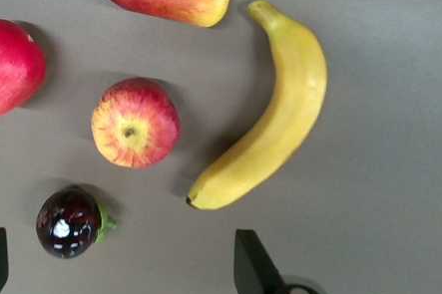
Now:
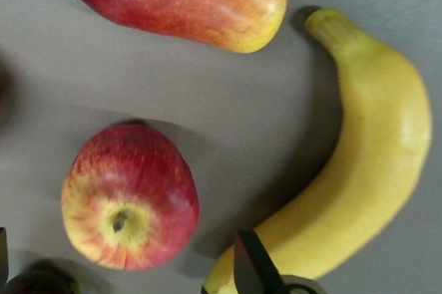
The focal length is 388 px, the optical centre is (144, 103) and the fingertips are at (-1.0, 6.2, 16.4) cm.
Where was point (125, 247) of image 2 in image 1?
[132, 149]
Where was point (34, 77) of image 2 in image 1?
[70, 49]
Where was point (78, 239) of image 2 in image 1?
[102, 143]
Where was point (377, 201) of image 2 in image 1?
[296, 122]
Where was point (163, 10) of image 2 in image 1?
out of view
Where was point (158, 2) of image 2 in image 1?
out of view
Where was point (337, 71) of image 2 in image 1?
[269, 40]
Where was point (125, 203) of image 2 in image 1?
[132, 118]
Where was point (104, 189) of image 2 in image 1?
[119, 110]
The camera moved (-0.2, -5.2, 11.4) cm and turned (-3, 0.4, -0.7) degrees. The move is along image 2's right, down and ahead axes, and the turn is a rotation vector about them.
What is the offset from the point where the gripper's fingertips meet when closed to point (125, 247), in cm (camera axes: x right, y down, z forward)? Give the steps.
Same point in image 1: (132, 149)
Lens distortion: small
With the camera's turn undone = (132, 149) rotated by (3, -0.4, 0.7) degrees = (129, 128)
Disparity in y = 128 − 247 = -119 px
Pixels from centre = 128 − 103 = 25 px
Depth = (focal length × move down − pixels from centre × move ahead) / disparity = (388 × (-5.2) − 25 × 11.4) / (-119) = (-2017.6 − 285) / (-119) = -2302.6 / (-119) = 19.3 cm
Right of the camera = (x − centre x) × depth / focal length = (125 − 144) × 19.3 / 388 = -0.9 cm
Down from the camera = (y − centre y) × depth / focal length = (247 − 103) × 19.3 / 388 = 7.2 cm
Offset = (right, down, depth) − fingertips = (-0.9, 7.2, 19.3) − (-1.0, 6.2, 16.4) = (0.1, 1.0, 2.9) cm
If I closed now, would that point be between the fingertips? no
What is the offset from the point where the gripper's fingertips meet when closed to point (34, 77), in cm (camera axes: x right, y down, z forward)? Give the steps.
Same point in image 1: (70, 49)
Lens distortion: small
With the camera's turn undone = (70, 49) rotated by (3, -0.4, 0.7) degrees = (67, 27)
Disparity in y = 27 − 77 = -50 px
Pixels from centre = 27 − 103 = -76 px
Depth = (focal length × move down − pixels from centre × move ahead) / disparity = (388 × (-5.2) − (-76) × 11.4) / (-50) = (-2017.6 − (-866.4)) / (-50) = -1151.2 / (-50) = 23.0 cm
Right of the camera = (x − centre x) × depth / focal length = (34 − 144) × 23.0 / 388 = -6.5 cm
Down from the camera = (y − centre y) × depth / focal length = (77 − 103) × 23.0 / 388 = -1.5 cm
Offset = (right, down, depth) − fingertips = (-6.5, -1.5, 23.0) − (-1.0, 6.2, 16.4) = (-5.5, -7.7, 6.6) cm
If I closed now, would that point be between the fingertips? no
